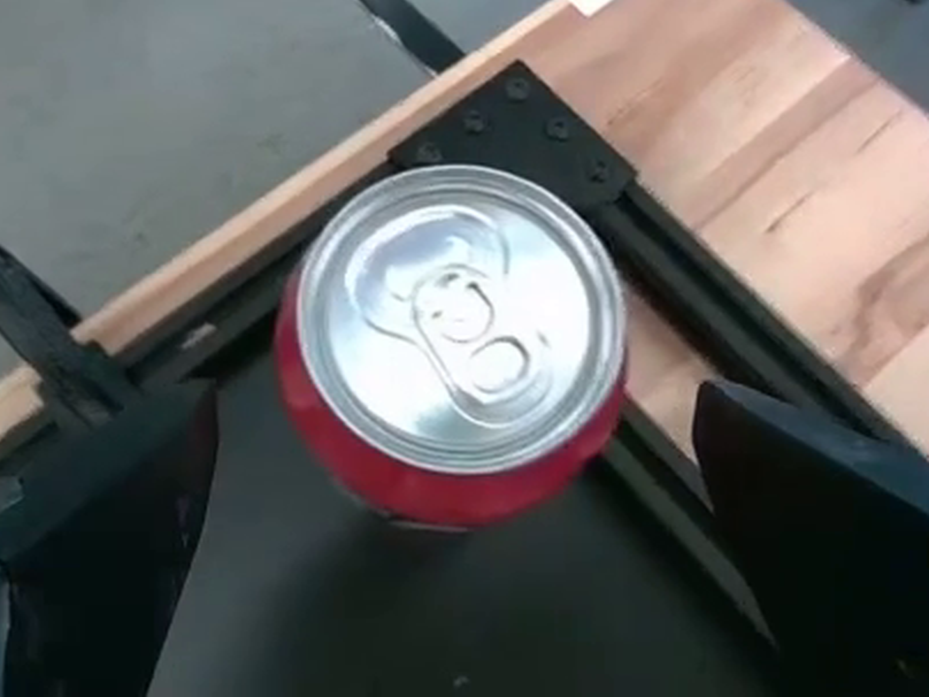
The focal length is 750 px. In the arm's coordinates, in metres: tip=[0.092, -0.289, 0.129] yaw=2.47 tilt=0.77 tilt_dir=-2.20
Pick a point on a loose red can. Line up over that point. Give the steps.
Loose red can: at (449, 339)
Going straight down, the gripper lands at: (454, 419)
Offset right in the image: about -0.001 m
Offset up in the image: about 0.012 m
Image right, in the arm's axes = (cos(yaw), sin(yaw)) = (cos(2.47), sin(2.47)) = (-0.783, 0.622)
Image up, in the arm's axes = (-sin(yaw), cos(yaw)) = (-0.622, -0.783)
Move = offset right * image right + offset up * image up = -0.001 * (-0.783, 0.622) + 0.012 * (-0.622, -0.783) = (-0.007, -0.010) m
Goal = tip + move = (0.092, -0.289) + (-0.007, -0.010) = (0.085, -0.299) m
Length of the move = sqrt((-0.007)^2 + (-0.010)^2) = 0.012 m
Lined up before the move (within 0.02 m)? 0.012 < 0.02, so yes
